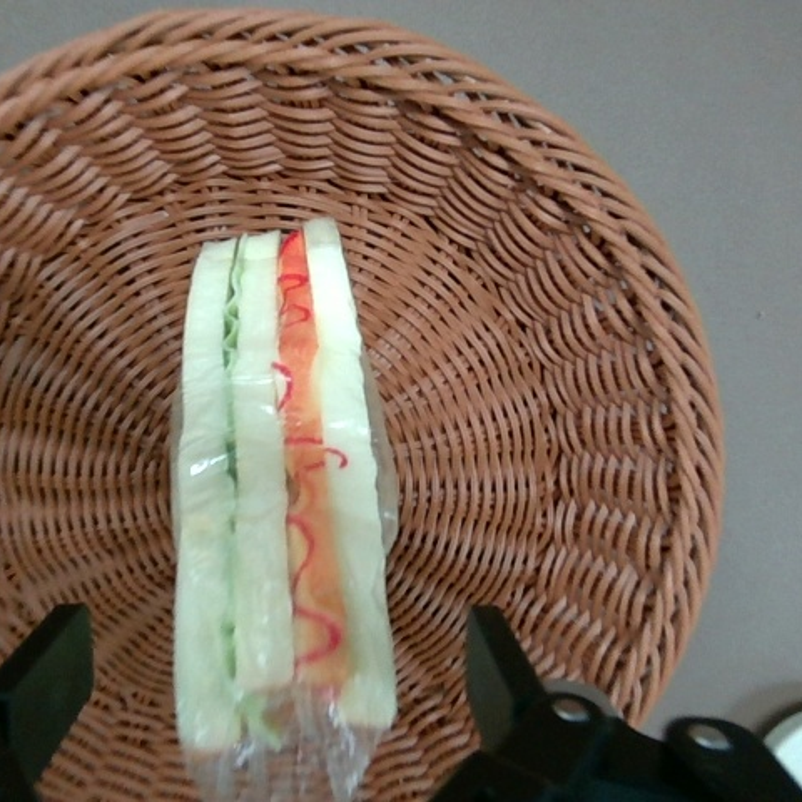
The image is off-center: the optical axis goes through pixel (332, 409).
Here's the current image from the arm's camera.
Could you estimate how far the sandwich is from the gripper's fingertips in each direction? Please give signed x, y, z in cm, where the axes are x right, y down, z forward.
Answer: (0.0, -3.1, -1.2)
